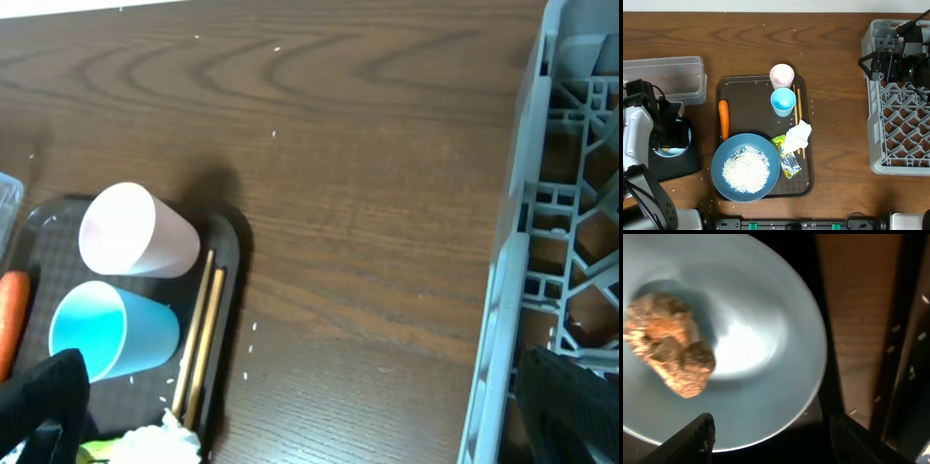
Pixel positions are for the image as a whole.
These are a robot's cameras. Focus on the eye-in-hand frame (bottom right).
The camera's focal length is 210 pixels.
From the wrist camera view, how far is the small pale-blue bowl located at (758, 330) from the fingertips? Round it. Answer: 6cm, roughly.
